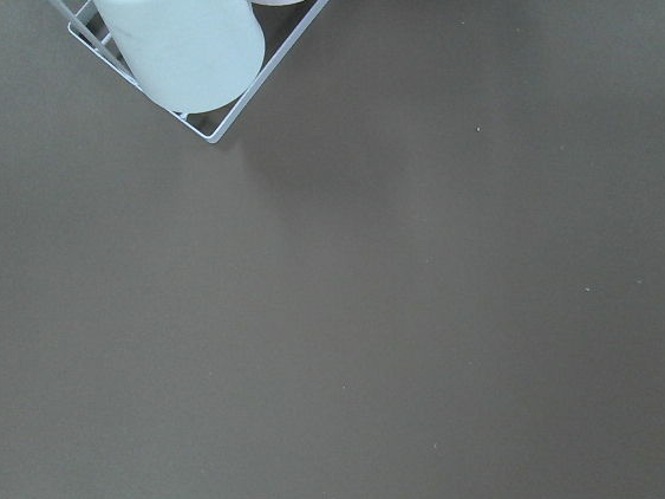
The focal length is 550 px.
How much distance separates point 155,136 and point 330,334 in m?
0.185

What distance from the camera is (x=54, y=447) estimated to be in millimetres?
376

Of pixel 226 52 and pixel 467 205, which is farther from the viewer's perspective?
pixel 467 205

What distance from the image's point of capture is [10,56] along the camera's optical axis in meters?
0.389

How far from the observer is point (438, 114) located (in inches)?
15.19

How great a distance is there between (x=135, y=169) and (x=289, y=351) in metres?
0.168

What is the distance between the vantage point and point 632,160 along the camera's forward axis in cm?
38.4

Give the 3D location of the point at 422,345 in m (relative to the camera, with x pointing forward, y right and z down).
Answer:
(0.379, 0.062, 0.066)

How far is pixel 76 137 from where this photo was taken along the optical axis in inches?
15.20

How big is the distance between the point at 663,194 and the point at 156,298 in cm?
35.8

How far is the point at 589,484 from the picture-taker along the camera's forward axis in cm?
37.4

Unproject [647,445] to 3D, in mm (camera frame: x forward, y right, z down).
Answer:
(375, 214, 133)

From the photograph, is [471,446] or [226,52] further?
[471,446]

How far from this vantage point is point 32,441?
37.6 cm

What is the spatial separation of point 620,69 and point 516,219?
0.423ft

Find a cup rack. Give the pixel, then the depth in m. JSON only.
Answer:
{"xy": [213, 140], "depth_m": 0.380}

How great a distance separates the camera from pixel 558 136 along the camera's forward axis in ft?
1.263
